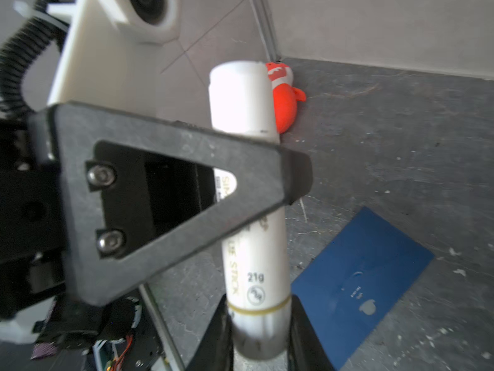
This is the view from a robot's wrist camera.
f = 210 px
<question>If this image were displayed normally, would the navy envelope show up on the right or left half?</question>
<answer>Right.</answer>
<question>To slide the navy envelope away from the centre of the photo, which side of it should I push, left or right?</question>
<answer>Left.</answer>
